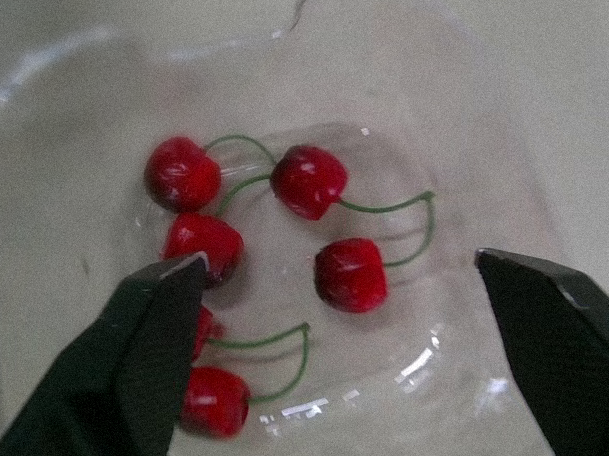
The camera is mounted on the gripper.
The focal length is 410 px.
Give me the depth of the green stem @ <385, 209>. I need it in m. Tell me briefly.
Estimated at 0.187 meters.
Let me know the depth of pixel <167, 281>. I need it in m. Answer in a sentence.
Its depth is about 0.076 meters.
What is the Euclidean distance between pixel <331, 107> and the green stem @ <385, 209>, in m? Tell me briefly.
Approximately 0.056 meters.
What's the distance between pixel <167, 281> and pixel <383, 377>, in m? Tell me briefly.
Around 0.126 meters, point to point.
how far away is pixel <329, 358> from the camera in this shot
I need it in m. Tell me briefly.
Roughly 0.175 meters from the viewpoint.
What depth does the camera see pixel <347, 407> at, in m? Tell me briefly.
Around 0.170 meters.
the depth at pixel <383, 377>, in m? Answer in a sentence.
That's 0.173 meters.
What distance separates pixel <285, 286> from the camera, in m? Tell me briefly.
0.181 meters from the camera.
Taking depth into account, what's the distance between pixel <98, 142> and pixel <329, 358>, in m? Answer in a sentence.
That's roughly 0.143 meters.
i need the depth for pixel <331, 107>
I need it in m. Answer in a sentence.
Pixel <331, 107> sits about 0.195 meters away.
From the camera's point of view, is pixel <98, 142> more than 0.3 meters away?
no
